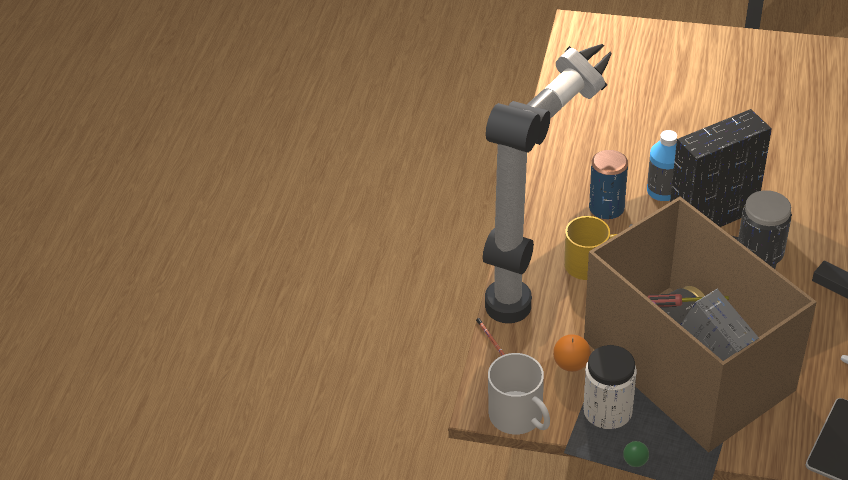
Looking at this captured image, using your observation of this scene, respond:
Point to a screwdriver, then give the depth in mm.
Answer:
[672, 299], 2363 mm

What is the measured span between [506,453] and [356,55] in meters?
1.545

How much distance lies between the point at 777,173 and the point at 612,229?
0.351 m

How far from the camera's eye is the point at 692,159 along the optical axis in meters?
2.479

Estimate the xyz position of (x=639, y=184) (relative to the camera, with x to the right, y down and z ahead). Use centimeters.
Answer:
(40.8, -10.5, 272.1)

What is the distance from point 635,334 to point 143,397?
159.2cm

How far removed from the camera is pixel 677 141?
2503mm

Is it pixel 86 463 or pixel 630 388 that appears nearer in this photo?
pixel 630 388

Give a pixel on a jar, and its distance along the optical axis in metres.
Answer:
(609, 387), 2.248 metres

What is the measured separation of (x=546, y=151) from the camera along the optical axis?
279.6 centimetres

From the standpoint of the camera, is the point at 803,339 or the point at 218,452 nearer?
the point at 803,339

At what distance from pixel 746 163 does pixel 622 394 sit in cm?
53.7

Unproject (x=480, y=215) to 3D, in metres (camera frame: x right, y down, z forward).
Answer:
(0.153, -0.066, 3.887)

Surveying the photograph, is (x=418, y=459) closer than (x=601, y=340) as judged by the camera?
No

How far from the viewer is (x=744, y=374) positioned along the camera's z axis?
7.209ft

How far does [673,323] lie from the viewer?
7.187 ft

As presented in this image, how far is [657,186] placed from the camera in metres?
2.666

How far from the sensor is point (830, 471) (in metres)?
2.243

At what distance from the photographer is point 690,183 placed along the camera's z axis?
8.257 feet
